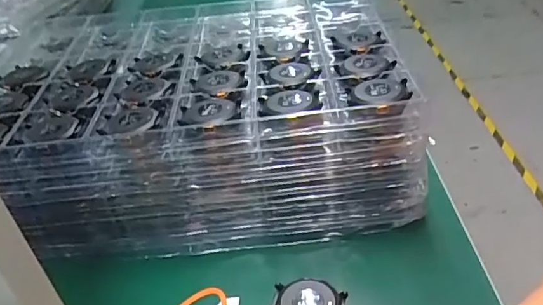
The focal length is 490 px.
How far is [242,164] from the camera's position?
429 mm

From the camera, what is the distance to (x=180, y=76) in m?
0.508

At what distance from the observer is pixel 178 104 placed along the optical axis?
1.506ft

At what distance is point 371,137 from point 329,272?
146 millimetres

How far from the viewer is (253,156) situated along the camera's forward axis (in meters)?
0.426

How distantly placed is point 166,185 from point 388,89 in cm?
21.3

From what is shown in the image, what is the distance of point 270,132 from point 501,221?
1.286 meters

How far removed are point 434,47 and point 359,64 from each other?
1.879 meters

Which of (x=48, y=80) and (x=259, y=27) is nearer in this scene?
(x=48, y=80)

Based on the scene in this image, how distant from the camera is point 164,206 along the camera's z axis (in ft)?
1.490

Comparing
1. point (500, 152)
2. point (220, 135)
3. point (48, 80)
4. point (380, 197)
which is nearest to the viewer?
point (220, 135)

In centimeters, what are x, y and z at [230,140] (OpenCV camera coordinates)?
(-3.5, -1.0, 41.5)

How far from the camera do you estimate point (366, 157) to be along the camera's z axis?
1.408 ft

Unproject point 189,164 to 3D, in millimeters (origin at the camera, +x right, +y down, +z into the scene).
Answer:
(-71, 11, 427)

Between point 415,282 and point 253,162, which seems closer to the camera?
point 253,162

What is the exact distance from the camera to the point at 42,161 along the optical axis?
1.390 feet

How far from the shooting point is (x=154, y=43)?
0.608 metres

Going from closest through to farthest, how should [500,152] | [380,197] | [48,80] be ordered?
[380,197] → [48,80] → [500,152]

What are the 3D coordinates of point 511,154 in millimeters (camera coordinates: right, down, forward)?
(826, 8, 1658)

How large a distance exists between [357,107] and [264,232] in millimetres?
156

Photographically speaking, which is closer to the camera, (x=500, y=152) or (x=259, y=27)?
(x=259, y=27)

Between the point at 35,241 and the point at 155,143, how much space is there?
0.165 metres

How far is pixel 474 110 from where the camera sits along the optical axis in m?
1.886
